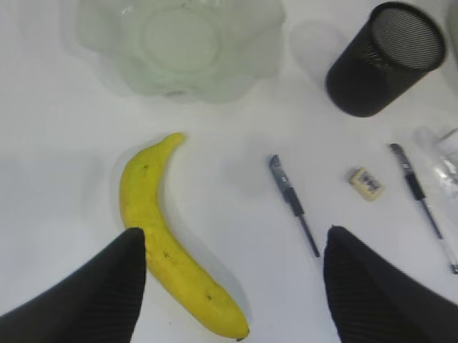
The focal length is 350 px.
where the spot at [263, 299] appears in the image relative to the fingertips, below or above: below
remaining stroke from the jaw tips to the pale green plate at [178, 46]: 32 cm
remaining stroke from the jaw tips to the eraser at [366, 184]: 25 cm
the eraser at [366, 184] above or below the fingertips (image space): above
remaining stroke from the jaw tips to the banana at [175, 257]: 15 cm
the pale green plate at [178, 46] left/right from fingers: 6 cm to the left
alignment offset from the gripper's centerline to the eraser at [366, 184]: 15 cm to the right, 9 cm down
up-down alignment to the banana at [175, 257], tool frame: 11 cm down
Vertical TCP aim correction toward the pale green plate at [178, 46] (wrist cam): up
